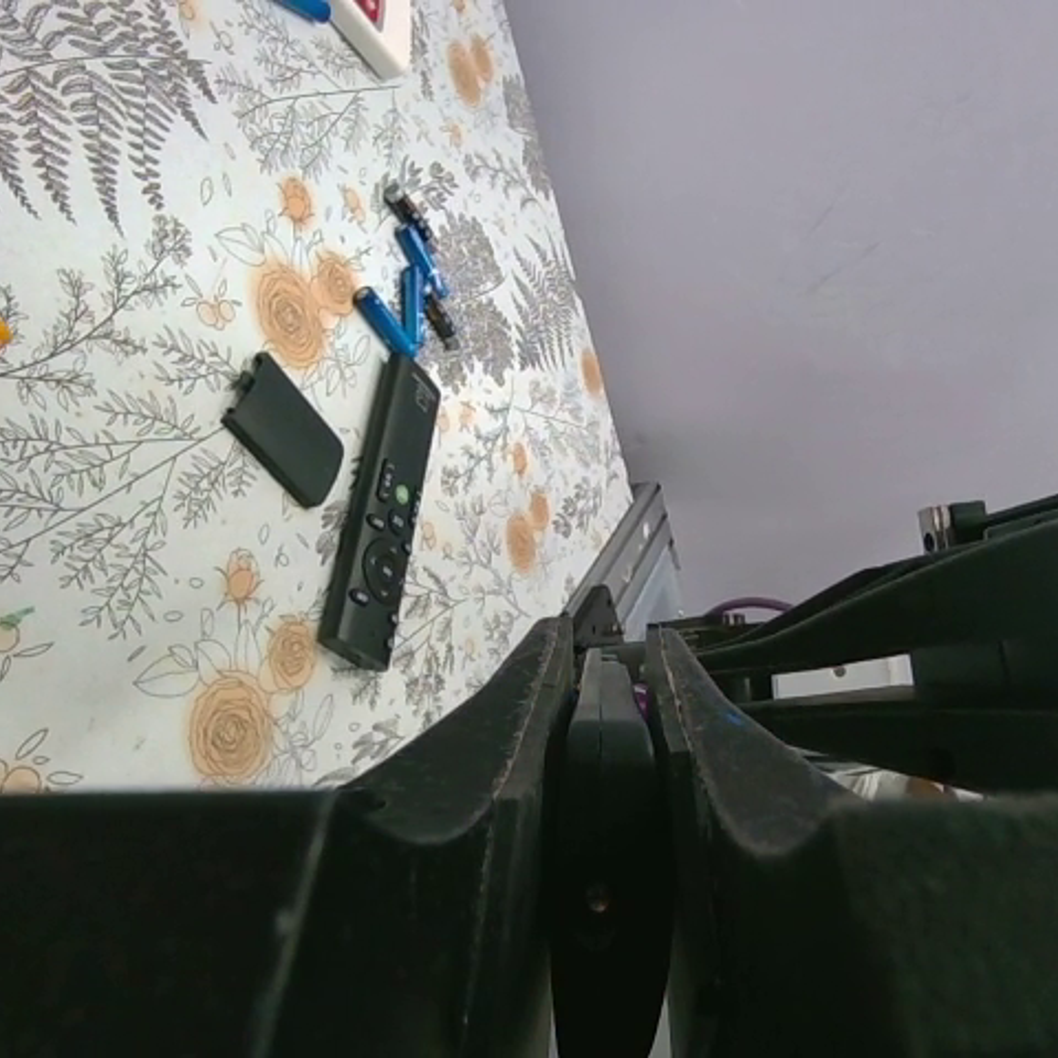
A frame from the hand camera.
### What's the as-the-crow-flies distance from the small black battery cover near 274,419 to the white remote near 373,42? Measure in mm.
Roughly 221 mm.

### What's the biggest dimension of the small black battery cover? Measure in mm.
Roughly 58 mm.

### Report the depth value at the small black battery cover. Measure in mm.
Roughly 340 mm.

